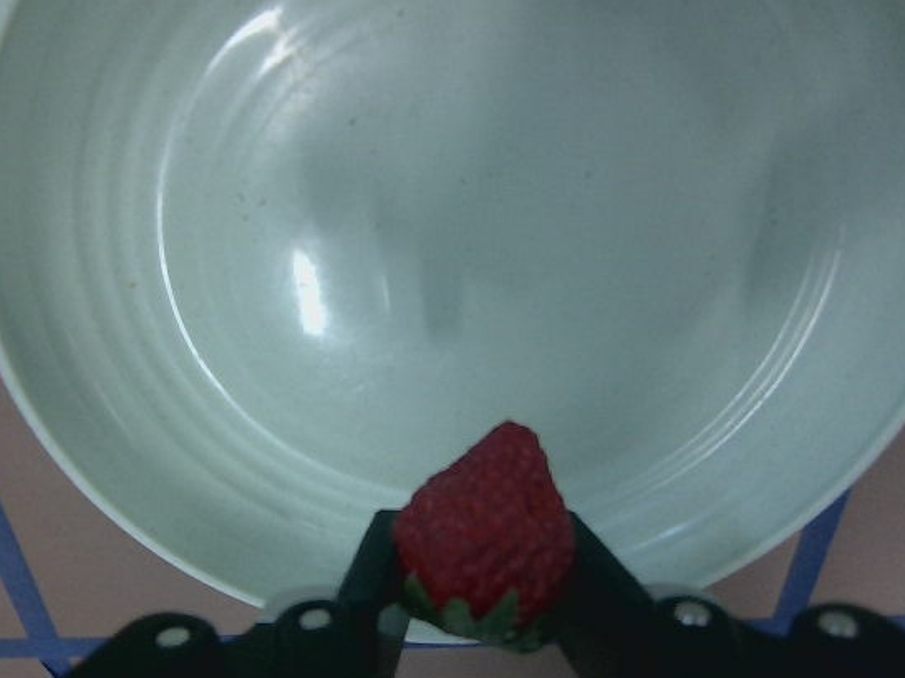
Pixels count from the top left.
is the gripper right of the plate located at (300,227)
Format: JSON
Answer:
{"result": true}
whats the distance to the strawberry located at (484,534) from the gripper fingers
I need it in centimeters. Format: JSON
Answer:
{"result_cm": 4}
